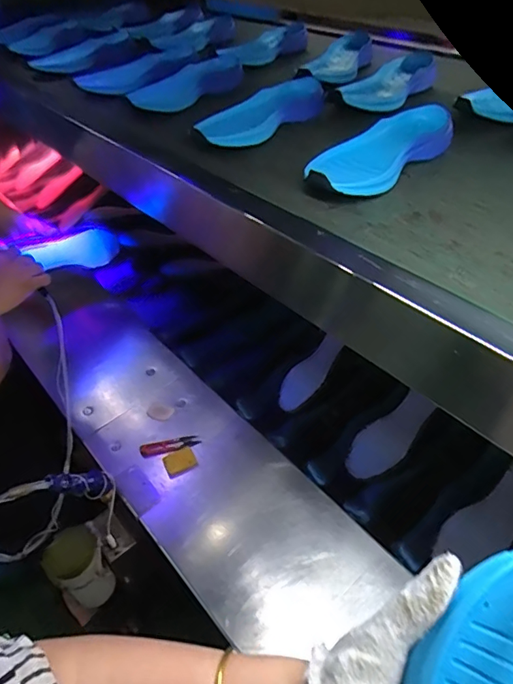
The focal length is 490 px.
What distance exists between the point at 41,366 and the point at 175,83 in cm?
66.6

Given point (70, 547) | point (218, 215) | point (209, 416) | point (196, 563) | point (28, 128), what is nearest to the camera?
point (196, 563)

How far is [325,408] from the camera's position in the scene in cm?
93.4

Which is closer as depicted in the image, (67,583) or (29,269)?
(67,583)

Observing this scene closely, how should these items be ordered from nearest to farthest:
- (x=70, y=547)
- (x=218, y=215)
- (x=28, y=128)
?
(x=70, y=547) < (x=218, y=215) < (x=28, y=128)

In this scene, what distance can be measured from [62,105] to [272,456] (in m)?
0.906

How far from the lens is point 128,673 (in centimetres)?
31.9

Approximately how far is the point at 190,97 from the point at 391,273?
0.621 metres

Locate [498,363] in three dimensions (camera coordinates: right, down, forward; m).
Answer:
(0.435, 0.038, 0.875)

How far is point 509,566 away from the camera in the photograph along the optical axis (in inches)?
10.69

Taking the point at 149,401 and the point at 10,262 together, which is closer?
the point at 10,262

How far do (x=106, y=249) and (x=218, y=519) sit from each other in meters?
0.643

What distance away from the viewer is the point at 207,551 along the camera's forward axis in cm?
71.1

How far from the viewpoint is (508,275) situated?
18.23 inches

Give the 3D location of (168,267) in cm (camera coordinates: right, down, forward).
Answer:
(-23.1, -19.5, 127.1)

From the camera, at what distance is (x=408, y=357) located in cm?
93.8

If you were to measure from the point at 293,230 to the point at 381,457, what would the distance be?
0.476m

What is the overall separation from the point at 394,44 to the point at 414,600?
1.178 metres

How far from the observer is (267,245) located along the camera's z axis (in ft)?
3.353

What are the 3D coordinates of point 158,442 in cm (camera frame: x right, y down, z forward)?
(-17.2, 17.6, 85.1)

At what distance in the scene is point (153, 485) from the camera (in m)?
0.793

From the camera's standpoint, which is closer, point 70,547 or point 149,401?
point 70,547

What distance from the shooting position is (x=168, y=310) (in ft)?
4.134
